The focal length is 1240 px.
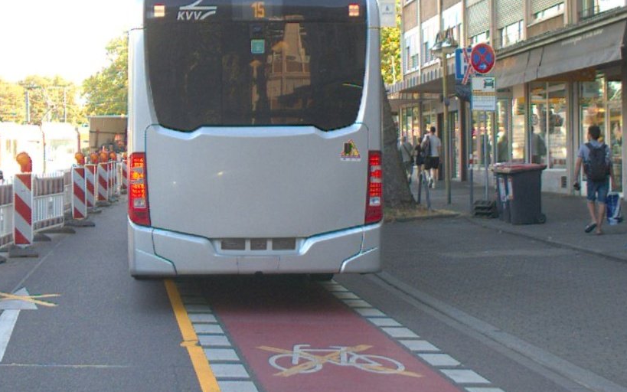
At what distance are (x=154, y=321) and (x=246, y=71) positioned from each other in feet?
7.80

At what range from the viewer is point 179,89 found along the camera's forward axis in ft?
37.7

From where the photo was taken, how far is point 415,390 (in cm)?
837

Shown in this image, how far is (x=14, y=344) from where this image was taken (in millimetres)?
9800

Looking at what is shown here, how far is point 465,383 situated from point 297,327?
9.10 ft

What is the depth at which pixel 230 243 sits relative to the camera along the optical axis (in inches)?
459

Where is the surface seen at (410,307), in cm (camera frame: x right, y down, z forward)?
(98, 107, 1272)

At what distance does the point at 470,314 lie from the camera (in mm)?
12251

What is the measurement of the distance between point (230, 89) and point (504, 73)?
19013 mm

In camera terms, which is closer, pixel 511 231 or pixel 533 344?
pixel 533 344

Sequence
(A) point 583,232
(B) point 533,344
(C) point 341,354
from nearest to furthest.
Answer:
(C) point 341,354, (B) point 533,344, (A) point 583,232

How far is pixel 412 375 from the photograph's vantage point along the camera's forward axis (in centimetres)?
901

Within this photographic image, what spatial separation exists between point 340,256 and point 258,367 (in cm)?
284

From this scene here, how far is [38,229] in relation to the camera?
21097 millimetres

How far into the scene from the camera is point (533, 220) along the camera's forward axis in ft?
76.5

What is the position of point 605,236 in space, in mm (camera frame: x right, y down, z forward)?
(4404, 575, 19318)

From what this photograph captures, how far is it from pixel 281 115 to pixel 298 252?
1.23 meters

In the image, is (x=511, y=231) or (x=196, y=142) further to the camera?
(x=511, y=231)

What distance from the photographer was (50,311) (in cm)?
1177

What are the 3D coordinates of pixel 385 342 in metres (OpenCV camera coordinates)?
(0.58, 1.15, 10.34)

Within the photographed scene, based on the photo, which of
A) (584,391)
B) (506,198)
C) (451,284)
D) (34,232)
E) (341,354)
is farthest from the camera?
(506,198)

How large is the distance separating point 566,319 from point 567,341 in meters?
1.19

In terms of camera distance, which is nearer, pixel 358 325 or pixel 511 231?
pixel 358 325
